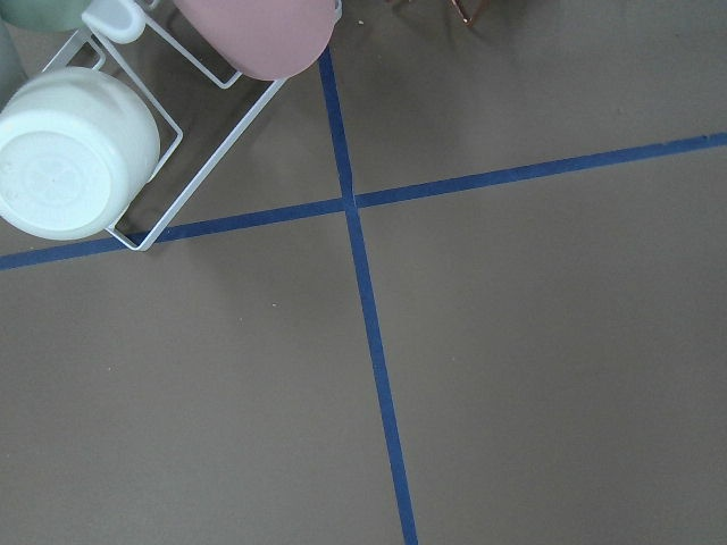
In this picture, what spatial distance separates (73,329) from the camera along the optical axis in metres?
0.392

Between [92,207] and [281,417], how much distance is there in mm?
214

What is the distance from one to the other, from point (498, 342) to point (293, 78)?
247mm

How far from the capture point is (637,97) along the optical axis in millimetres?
391

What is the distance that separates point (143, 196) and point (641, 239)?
1.220 feet

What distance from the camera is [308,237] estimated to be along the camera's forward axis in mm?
392

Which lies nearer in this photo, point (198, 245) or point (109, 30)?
point (109, 30)

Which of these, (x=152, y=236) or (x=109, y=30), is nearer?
(x=109, y=30)

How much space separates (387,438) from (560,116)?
272mm

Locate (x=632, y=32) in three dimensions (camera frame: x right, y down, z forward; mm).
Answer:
(199, -181, 391)

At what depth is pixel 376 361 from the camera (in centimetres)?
39.4

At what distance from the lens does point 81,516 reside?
1.294ft

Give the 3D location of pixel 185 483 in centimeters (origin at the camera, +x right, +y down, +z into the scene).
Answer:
(-13.3, 15.5, 39.5)

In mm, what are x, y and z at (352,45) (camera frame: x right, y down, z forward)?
(-8, -169, 389)

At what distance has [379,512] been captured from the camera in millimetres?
396

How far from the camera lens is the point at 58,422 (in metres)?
0.393

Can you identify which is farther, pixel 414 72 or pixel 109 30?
pixel 414 72

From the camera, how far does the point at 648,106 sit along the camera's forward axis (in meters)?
0.391

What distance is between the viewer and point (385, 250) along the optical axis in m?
0.392

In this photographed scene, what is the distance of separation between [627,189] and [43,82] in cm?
37.8

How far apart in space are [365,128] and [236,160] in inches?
3.85
